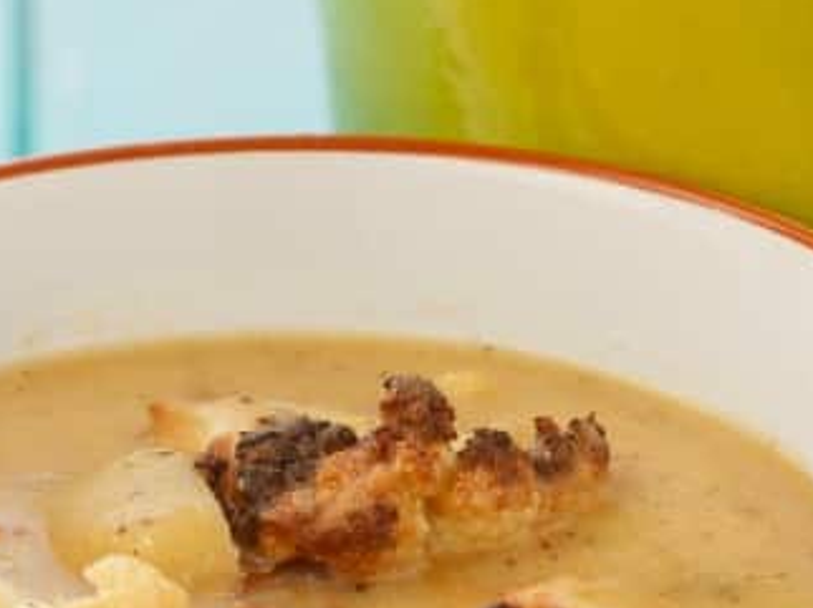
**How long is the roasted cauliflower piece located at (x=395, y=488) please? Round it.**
4 centimeters

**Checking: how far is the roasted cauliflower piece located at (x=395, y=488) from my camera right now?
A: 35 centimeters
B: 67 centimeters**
B

